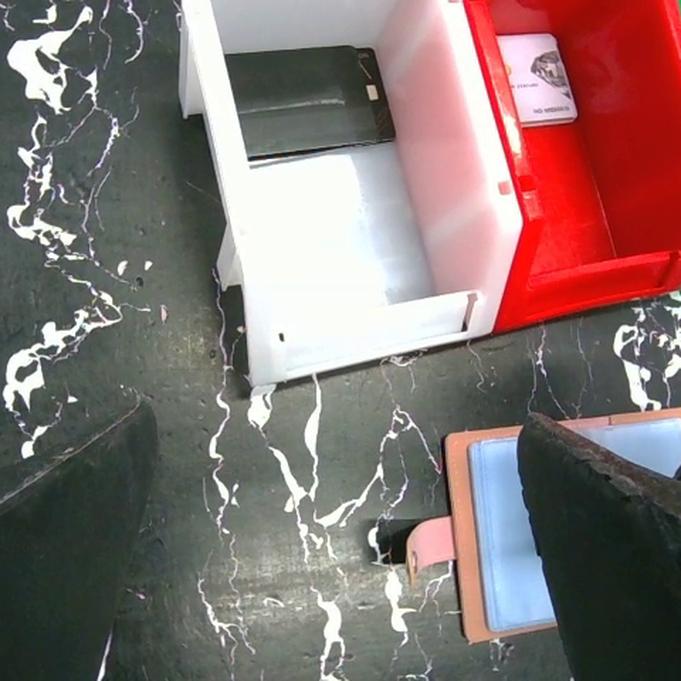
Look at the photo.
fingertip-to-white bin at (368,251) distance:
7 inches
